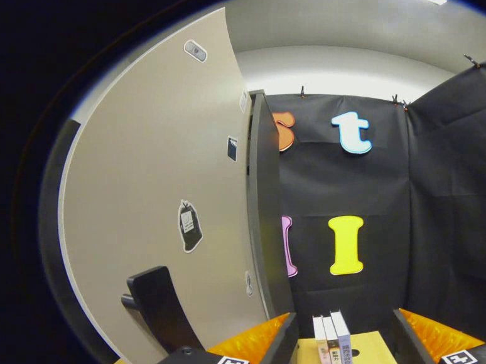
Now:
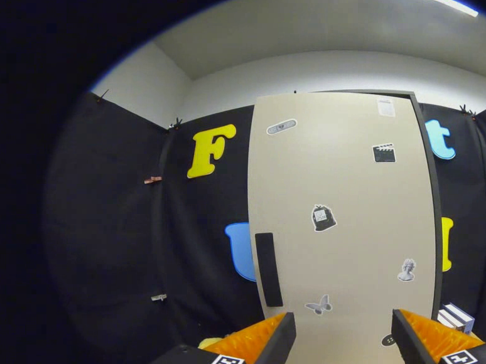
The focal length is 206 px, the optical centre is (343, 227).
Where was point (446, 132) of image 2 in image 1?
[364, 124]
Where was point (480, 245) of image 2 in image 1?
[400, 246]
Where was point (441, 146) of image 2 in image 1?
[354, 139]
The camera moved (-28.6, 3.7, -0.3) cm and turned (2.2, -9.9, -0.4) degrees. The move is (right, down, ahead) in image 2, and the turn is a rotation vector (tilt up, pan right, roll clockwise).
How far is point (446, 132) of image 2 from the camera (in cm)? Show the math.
Match in image 1: (364, 124)
Lens distortion: too large to triangulate
Depth by eye: about 89.7 cm
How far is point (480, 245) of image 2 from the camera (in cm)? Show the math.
Match in image 1: (400, 246)
Lens distortion: too large to triangulate
Depth by eye: about 92.0 cm
